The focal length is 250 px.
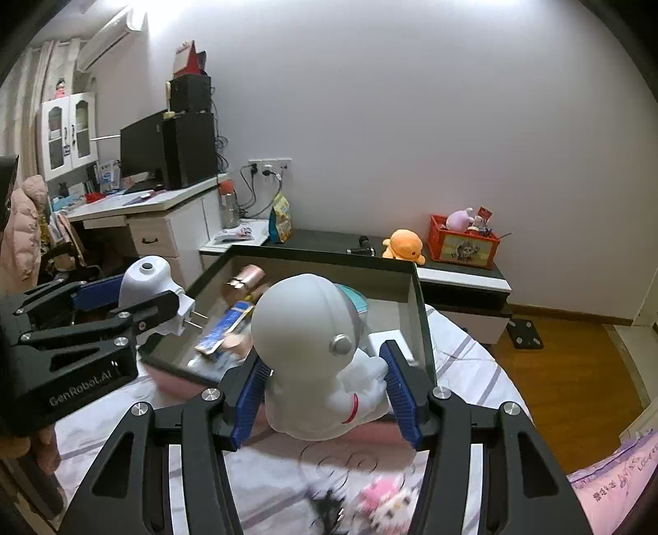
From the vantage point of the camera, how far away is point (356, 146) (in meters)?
1.087

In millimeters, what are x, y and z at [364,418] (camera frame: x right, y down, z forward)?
(18, 60, 100)

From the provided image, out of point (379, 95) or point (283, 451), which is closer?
point (283, 451)

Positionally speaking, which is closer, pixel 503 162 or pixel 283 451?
pixel 283 451

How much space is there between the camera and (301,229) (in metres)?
1.378

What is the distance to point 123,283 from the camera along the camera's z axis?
5.14 inches

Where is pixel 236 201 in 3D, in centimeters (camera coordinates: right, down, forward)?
(-47.5, -44.0, 127.5)

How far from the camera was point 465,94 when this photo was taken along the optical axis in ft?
2.665

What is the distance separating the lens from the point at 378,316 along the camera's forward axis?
32.6 cm

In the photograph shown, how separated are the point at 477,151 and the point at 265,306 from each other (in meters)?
1.337

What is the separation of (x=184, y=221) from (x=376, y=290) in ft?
3.179

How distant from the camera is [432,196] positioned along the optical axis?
1.141m

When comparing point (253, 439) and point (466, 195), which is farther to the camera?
point (466, 195)

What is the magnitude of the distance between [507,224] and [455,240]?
0.448 meters

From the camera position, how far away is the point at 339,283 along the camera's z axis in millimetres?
365

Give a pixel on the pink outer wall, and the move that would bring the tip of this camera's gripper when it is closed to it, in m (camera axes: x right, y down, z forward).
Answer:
[185,383], offset (-0.123, 0.053, 0.058)

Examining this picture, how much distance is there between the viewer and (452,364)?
253mm

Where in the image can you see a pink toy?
[390, 505]

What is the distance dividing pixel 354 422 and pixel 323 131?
125.5 cm
